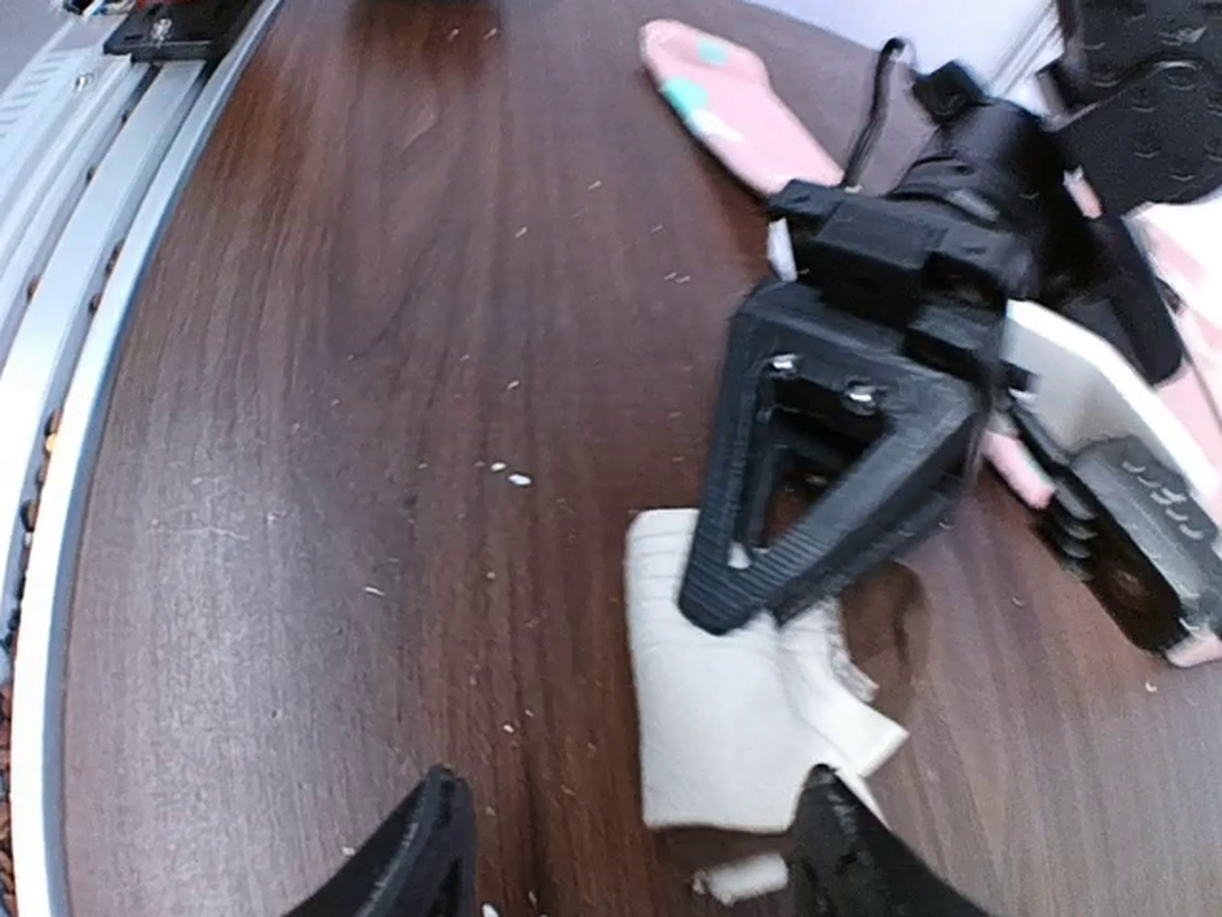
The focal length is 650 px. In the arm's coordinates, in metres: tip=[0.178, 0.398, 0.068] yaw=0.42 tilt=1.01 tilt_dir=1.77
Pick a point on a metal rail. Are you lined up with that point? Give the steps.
Metal rail: pixel (58, 377)
Going straight down, the gripper lands at: (550, 805)
Error right in the picture ≈ -0.162 m
Error up in the picture ≈ 0.094 m
Picture right, in the arm's axes = (cos(yaw), sin(yaw)) = (cos(0.42), sin(0.42)) = (0.913, 0.408)
Picture up, in the arm's axes = (-sin(yaw), cos(yaw)) = (-0.408, 0.913)
Move = error right × picture right + error up × picture up = -0.162 × (0.913, 0.408) + 0.094 × (-0.408, 0.913) = (-0.186, 0.020) m
Goal = tip + move = (0.178, 0.398) + (-0.186, 0.020) = (-0.008, 0.418) m
Distance to move = √((-0.186)² + 0.020²) = 0.187 m
Lined up (within 0.02 m)? 0.187 ≥ 0.02, so no
